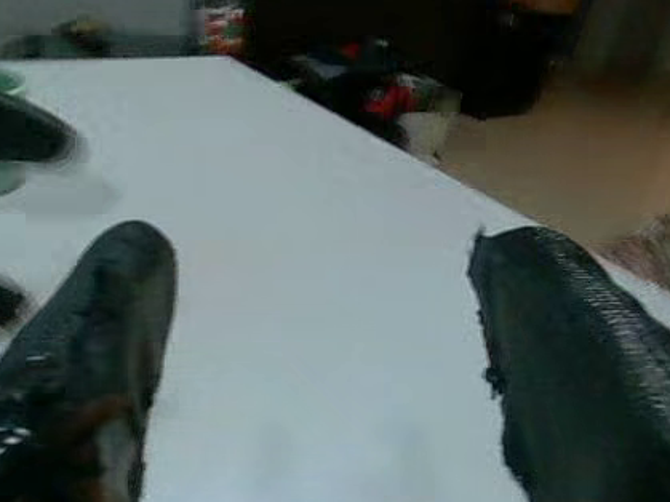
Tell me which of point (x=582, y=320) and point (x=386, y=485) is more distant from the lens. Point (x=386, y=485)
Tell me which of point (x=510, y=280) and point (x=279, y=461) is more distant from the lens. Point (x=279, y=461)
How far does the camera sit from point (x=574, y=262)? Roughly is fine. Roughly 8 cm
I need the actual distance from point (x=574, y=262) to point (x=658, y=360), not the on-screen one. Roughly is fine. Roughly 2 cm
